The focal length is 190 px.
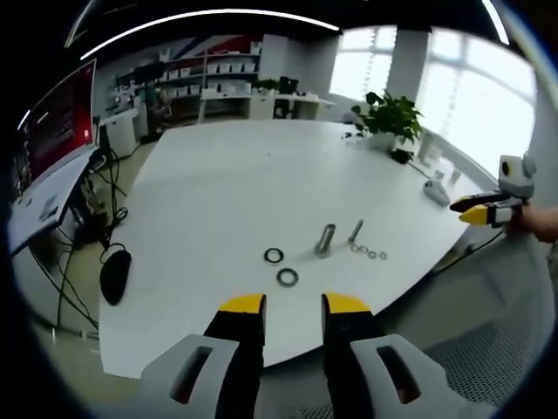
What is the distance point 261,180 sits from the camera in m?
0.509

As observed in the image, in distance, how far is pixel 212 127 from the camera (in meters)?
0.874

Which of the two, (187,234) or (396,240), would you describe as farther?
(396,240)

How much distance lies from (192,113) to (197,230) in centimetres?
517.8

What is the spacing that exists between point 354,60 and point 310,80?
5.357ft

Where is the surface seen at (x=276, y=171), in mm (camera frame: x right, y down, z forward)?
(-44, -127, 557)

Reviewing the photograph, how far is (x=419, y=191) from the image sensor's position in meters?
0.627

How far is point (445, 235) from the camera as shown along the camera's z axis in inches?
17.12

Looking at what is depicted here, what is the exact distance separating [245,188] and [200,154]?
0.995 feet

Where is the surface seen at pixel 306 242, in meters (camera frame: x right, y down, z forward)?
(0.030, 0.057, 0.359)

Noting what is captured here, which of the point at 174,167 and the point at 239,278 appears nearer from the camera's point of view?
the point at 239,278

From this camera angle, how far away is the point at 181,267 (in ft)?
0.897

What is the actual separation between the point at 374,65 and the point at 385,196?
3365 mm

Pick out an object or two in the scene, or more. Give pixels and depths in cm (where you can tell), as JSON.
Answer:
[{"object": "thick threaded stud", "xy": [325, 240], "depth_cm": 31.6}, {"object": "monitor", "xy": [62, 118]}, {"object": "white table", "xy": [227, 193], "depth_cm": 44.6}, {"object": "potted plant", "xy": [393, 118], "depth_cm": 77.2}]

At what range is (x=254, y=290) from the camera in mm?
269

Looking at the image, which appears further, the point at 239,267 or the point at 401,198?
the point at 401,198

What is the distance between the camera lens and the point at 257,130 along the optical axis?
2.864 feet

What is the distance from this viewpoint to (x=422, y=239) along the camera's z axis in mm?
405
